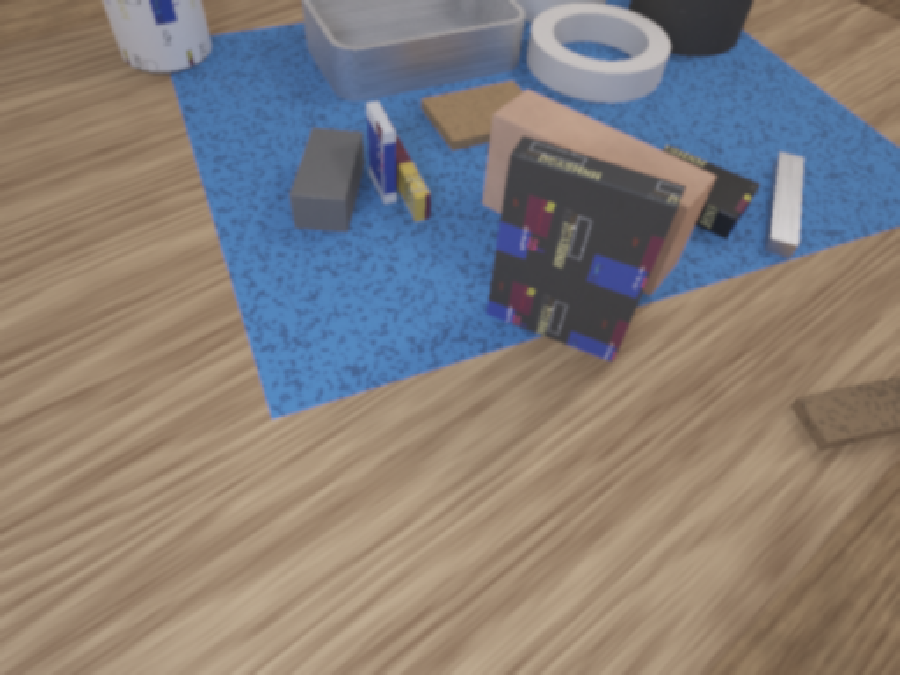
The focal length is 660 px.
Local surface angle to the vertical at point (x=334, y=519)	90°
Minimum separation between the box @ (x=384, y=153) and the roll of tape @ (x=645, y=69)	0.17 metres
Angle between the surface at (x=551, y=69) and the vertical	0°
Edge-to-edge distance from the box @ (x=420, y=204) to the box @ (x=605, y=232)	0.07 metres
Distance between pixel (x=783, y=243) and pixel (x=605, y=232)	0.17 metres
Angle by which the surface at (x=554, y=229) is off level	90°
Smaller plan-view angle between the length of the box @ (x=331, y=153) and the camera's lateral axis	86°
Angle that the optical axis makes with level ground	51°
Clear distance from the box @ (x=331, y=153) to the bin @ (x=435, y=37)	0.07 metres
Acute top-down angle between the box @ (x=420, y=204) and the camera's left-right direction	69°
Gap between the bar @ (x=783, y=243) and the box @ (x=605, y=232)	0.13 metres
